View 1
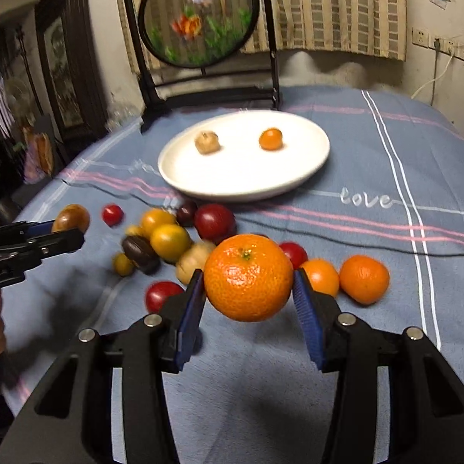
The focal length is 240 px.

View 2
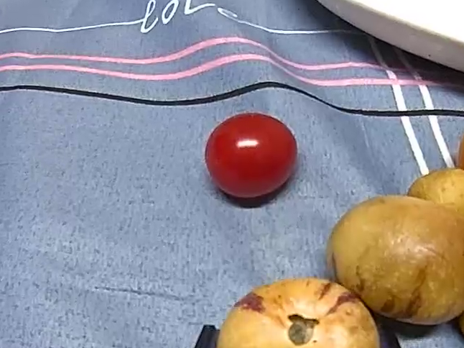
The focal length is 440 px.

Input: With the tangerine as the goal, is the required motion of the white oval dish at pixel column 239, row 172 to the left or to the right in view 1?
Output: right
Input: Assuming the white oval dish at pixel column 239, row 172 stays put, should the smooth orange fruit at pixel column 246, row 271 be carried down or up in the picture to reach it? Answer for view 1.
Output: up
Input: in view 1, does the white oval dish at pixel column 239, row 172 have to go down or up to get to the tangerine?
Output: down
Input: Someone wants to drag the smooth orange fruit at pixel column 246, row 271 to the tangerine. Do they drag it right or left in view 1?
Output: right
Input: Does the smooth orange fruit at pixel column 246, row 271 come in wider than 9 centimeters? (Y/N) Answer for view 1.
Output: N.
